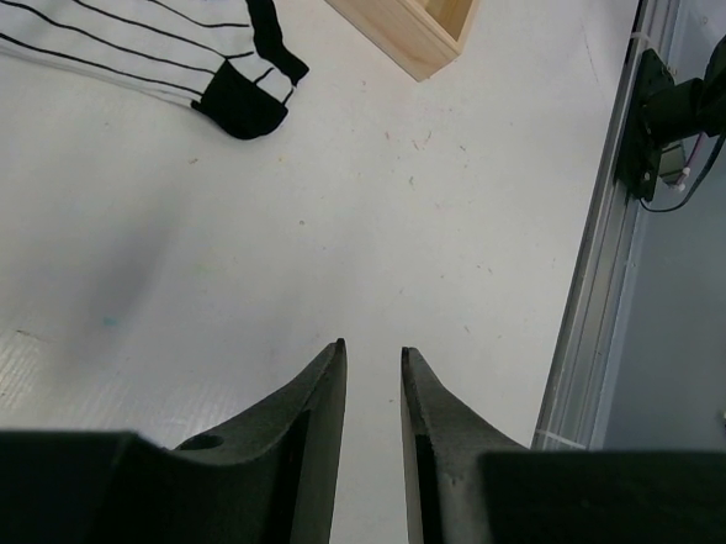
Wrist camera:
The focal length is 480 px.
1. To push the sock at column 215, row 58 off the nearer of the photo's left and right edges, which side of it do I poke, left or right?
Right
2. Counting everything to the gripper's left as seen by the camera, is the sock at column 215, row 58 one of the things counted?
Yes
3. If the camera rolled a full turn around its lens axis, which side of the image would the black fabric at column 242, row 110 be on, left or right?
Left
